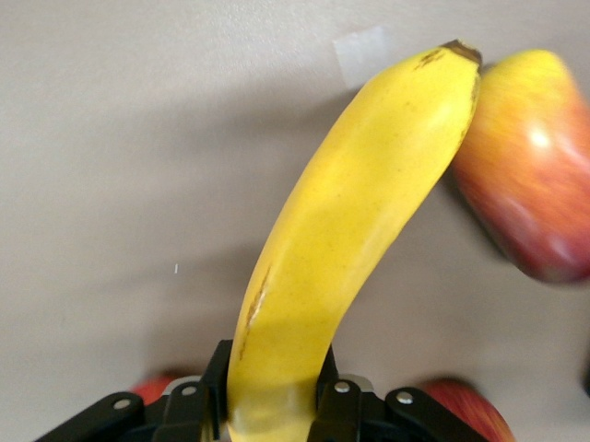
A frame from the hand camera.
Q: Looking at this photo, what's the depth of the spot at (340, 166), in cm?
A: 10.3 centimeters
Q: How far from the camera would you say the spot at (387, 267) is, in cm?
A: 22.8 centimeters
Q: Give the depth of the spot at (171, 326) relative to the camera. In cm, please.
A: 24.4 centimeters
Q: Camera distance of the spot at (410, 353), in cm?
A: 25.6 centimeters
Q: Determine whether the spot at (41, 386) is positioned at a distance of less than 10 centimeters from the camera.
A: no
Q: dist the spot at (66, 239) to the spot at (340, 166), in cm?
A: 19.3 centimeters
